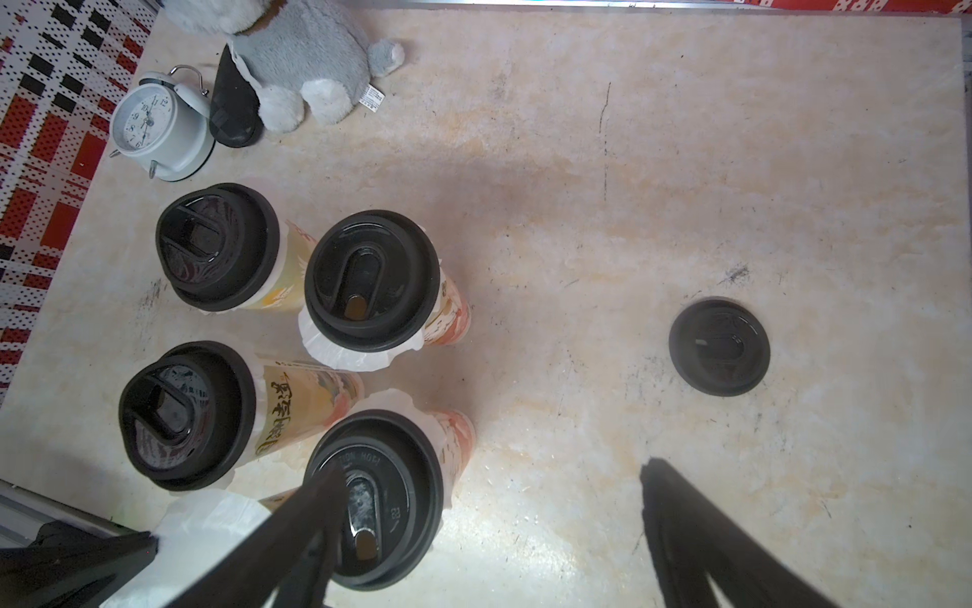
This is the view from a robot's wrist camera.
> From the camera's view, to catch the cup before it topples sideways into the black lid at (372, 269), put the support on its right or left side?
right
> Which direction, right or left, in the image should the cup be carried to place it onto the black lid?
right
